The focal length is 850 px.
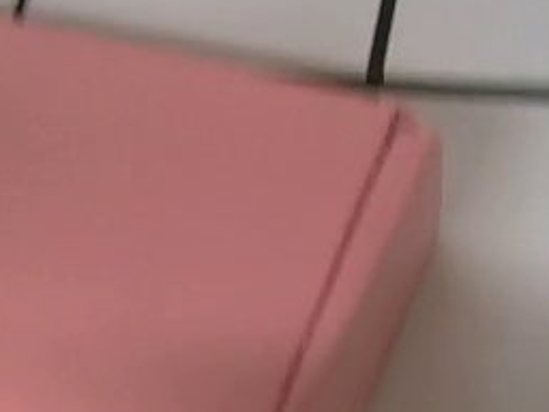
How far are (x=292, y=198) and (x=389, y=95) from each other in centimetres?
6.0

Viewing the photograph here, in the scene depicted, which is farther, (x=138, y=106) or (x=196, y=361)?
(x=138, y=106)

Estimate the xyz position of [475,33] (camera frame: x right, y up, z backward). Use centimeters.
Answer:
(4.3, 3.7, -19.3)

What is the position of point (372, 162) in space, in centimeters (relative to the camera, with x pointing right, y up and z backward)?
(1.6, 0.7, -14.1)

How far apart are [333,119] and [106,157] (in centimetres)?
4.2

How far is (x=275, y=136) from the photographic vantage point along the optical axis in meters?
0.147

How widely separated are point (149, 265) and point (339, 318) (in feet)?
0.113

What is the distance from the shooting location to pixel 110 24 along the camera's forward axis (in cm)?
22.0

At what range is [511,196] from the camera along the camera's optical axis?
0.176 meters

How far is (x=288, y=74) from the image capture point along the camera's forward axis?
0.658 ft

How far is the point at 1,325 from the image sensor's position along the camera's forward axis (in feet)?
0.483

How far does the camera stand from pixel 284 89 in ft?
0.493

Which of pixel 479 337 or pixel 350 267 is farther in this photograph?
pixel 479 337

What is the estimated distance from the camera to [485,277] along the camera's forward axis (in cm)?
17.1

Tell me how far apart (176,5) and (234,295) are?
0.104 m

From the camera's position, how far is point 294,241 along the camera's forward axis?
13.9cm

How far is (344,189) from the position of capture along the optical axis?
0.140 m

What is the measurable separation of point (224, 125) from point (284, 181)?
0.053ft

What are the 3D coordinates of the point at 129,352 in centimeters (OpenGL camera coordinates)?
(-2.4, -2.5, -13.9)

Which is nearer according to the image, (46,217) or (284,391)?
(284,391)

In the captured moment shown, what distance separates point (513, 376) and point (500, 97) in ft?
0.196
